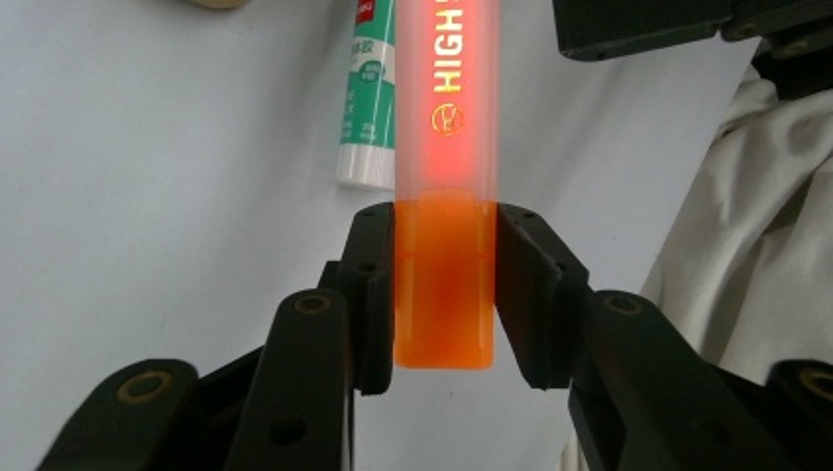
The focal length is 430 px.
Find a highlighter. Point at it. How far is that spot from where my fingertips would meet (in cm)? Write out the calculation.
Where the fingertips would meet: pixel (452, 264), depth ≈ 11.4 cm
Highlighter: pixel (446, 28), depth ≈ 9.6 cm
Ahead = object depth - fingertip depth = 9.6 - 11.4 = -1.8 cm
Right of the fingertips ≈ -0.3 cm
Down from the fingertips ≈ -5.5 cm
Distance = sqrt(ahead^2 + right^2 + down^2) = sqrt((-1.8)^2 + (-0.3)^2 + (-5.5)^2) = 5.8 cm
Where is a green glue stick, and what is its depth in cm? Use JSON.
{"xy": [366, 150], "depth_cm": 14.8}
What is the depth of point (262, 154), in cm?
16.0
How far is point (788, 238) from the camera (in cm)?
23.1
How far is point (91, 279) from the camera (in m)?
0.145
